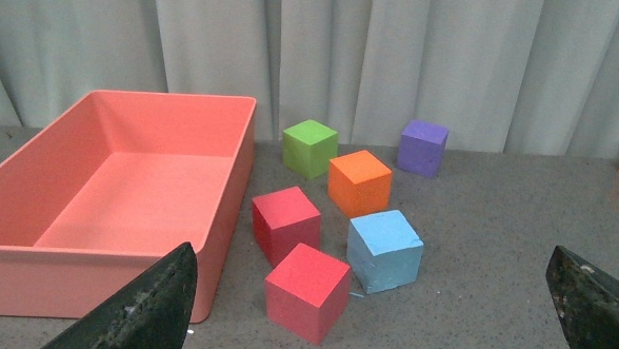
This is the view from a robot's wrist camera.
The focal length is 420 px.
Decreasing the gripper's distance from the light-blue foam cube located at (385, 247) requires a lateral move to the right.
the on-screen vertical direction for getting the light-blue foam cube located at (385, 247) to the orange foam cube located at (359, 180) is up
